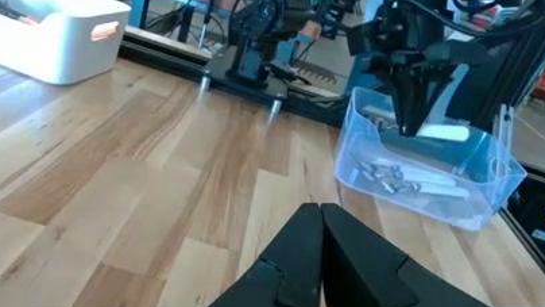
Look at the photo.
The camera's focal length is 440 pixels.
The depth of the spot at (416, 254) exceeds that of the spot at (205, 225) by 57mm.
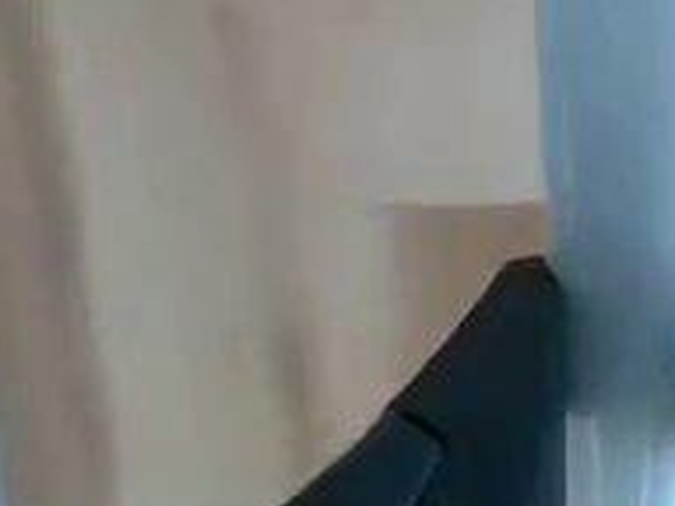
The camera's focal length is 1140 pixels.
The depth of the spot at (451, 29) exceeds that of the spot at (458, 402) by 105mm.
